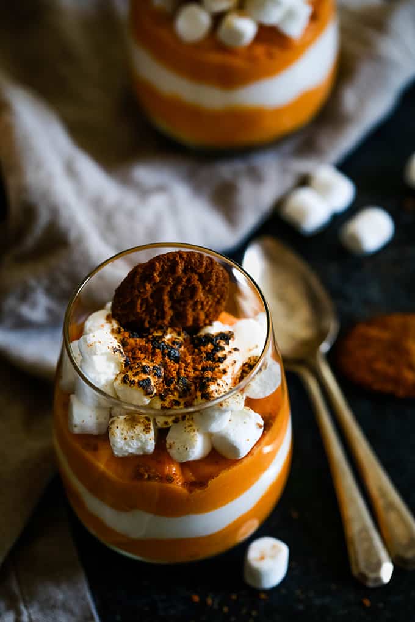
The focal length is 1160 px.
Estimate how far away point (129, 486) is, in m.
0.319
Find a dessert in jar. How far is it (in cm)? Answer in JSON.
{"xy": [171, 405], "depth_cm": 31.7}
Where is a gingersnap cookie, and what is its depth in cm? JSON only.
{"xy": [171, 293], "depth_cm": 33.0}
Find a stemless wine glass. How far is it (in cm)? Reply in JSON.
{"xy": [155, 479], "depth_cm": 31.6}
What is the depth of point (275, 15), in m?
0.420
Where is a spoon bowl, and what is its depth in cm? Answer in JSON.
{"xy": [292, 299], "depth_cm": 42.7}
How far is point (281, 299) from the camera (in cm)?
42.6
